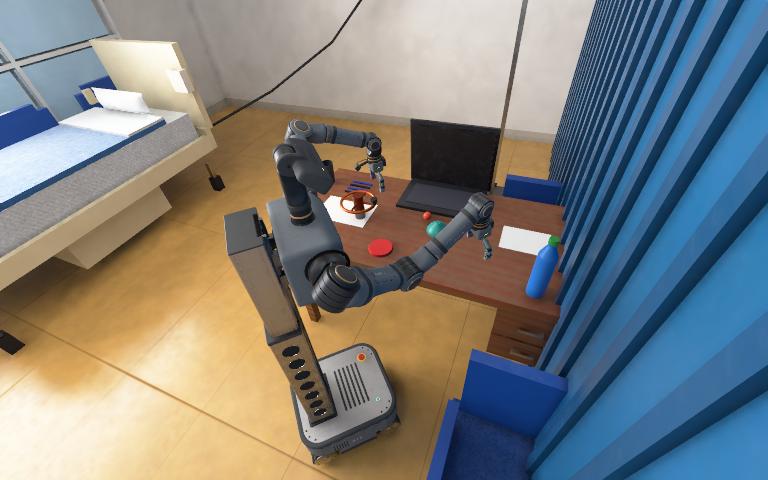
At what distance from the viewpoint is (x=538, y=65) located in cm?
330.9

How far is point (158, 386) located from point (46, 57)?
333.5 centimetres

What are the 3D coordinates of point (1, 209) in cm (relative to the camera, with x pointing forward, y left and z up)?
(203.5, 227.1, 18.1)

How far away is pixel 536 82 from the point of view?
341.0 centimetres

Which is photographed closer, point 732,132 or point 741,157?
point 741,157

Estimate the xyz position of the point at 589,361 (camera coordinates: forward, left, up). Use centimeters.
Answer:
(85.3, -51.1, -30.2)

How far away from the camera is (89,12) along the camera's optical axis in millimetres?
3396

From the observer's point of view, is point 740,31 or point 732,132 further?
point 740,31

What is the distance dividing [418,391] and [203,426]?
1156mm

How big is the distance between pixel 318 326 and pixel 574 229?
1.584m

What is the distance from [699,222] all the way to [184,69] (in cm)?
336.4

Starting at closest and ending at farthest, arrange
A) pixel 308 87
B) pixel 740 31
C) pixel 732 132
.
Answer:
pixel 732 132 → pixel 740 31 → pixel 308 87

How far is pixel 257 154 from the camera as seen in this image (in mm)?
3995

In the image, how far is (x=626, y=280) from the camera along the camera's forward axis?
2.400 ft

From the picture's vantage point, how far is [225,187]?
351.7 cm

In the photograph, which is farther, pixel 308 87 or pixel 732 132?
pixel 308 87

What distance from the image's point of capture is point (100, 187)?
2.484m

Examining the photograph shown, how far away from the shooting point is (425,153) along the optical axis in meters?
1.905

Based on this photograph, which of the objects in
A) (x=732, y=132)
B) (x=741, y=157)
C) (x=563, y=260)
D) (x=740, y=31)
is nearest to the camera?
(x=741, y=157)

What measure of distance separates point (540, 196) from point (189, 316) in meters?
2.479

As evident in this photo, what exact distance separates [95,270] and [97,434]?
56.94 inches

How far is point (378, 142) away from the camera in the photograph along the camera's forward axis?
145.0cm

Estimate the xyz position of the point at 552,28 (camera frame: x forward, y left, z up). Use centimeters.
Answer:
(308.2, -151.6, 190.2)
